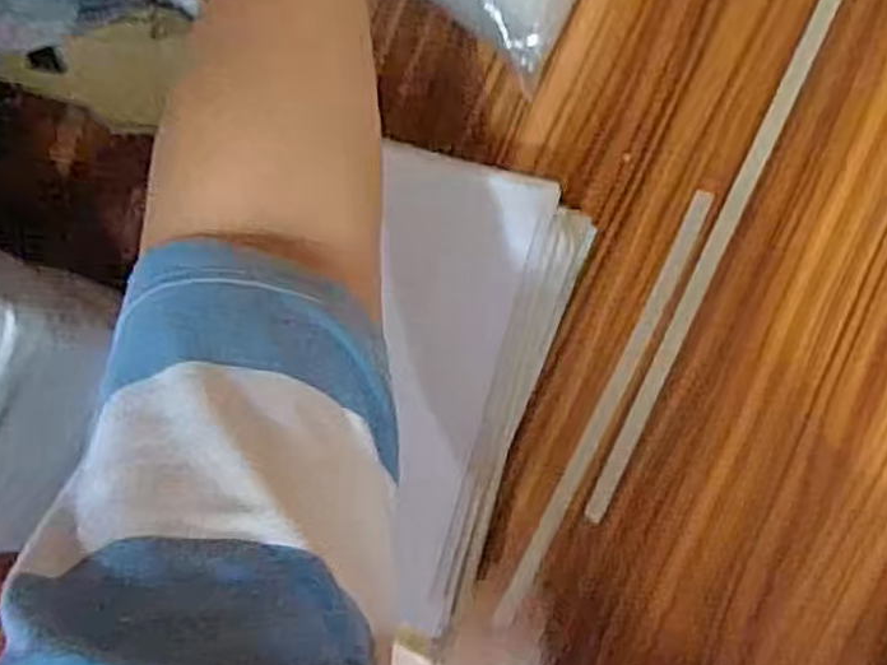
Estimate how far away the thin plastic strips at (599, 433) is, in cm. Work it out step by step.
Edges: (710, 192), (503, 624)
Real size: about 32.2 cm
Size in the image = sqrt((710 - 503)^2 + (624 - 192)^2) = 479 px
Focal length: about 850 px
Depth = focal length * real size / size in the image = 850 * 32.2 / 479 = 57.1 cm
